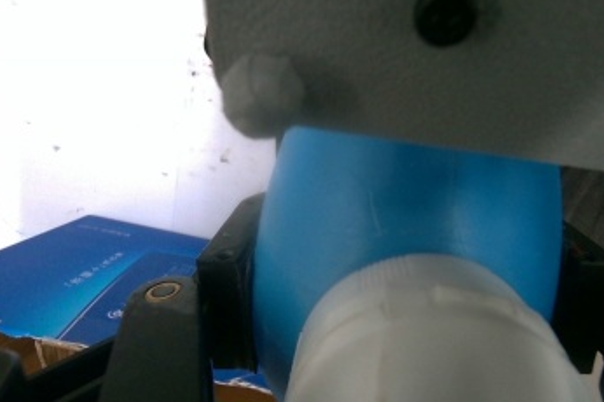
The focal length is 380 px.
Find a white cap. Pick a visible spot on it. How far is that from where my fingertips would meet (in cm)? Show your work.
Where the fingertips would meet: pixel (380, 217), depth ≈ 11.4 cm
White cap: pixel (432, 332), depth ≈ 5.2 cm
Ahead = object depth - fingertip depth = 5.2 - 11.4 = -6.2 cm
Right of the fingertips ≈ 0.2 cm
Down from the fingertips ≈ 1.2 cm
Straight-line distance = sqrt(ahead^2 + right^2 + down^2) = sqrt((-6.2)^2 + 0.2^2 + 1.2^2) = 6.3 cm
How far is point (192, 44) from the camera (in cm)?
31.3
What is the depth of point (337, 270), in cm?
7.0
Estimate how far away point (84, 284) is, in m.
0.252
